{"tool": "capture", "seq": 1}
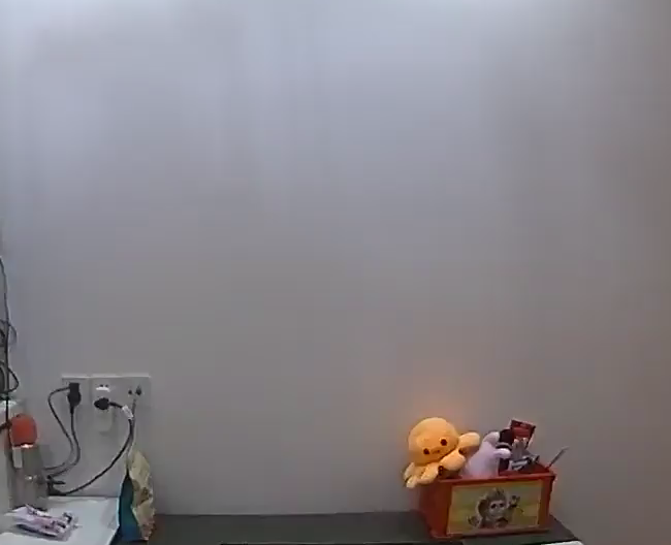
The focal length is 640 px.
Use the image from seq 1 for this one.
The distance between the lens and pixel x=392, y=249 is 5.4 ft.
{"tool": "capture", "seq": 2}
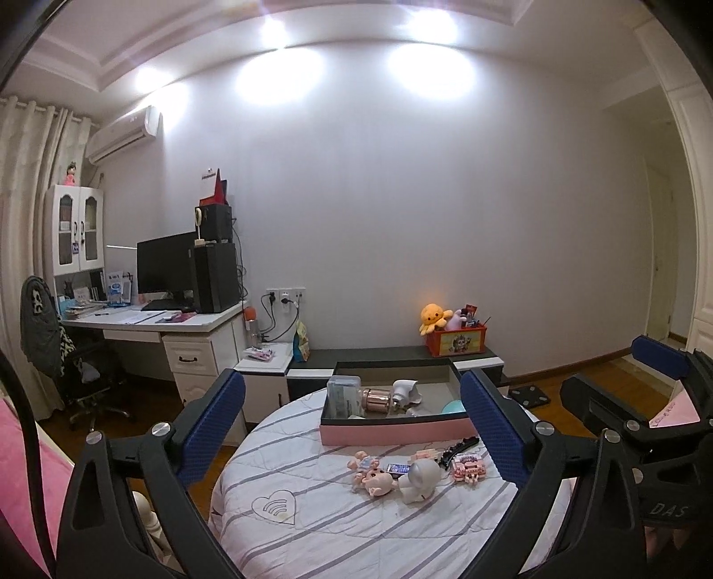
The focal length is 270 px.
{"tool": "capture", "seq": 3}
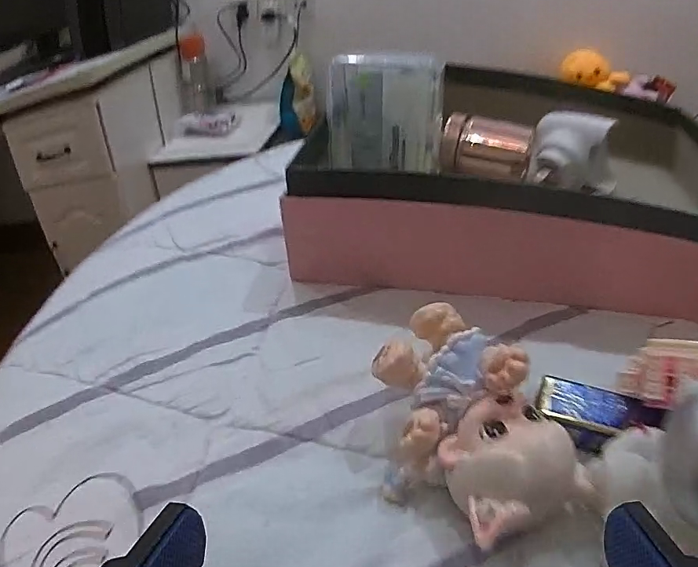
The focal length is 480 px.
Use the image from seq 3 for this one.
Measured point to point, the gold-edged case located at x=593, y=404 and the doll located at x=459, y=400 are 0.2 ft apart.
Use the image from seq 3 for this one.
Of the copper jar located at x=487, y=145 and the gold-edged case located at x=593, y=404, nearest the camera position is the gold-edged case.
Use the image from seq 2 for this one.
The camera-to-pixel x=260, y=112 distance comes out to 4.7 ft.
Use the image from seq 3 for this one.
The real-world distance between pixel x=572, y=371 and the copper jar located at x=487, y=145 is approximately 0.5 ft.
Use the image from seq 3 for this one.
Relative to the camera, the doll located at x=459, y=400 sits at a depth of 0.4 ft.
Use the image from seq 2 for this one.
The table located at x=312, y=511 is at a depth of 0.9 ft.
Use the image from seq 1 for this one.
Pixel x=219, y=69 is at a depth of 5.3 ft.
